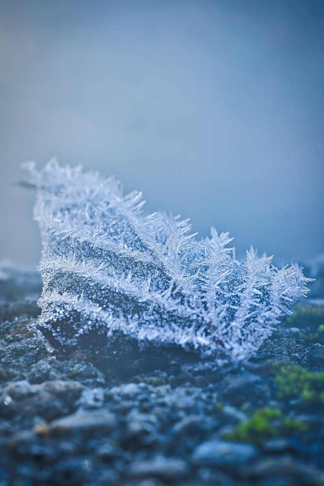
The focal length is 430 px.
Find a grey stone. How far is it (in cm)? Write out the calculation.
Position in the image: (84, 422)
Opposite edges: (49, 426), (115, 419)
Size in the image = √((115 − 49)² + (426 − 419)²) = 66 px
Real size ≈ 1.1 cm
Distance = focal length × real size ÷ size in the image = 430 × 1.1 ÷ 66 = 7.2 cm
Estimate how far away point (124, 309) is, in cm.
9.5
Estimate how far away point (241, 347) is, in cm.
8.9
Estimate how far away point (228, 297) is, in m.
0.097
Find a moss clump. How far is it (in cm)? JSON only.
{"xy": [256, 427], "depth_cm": 7.0}
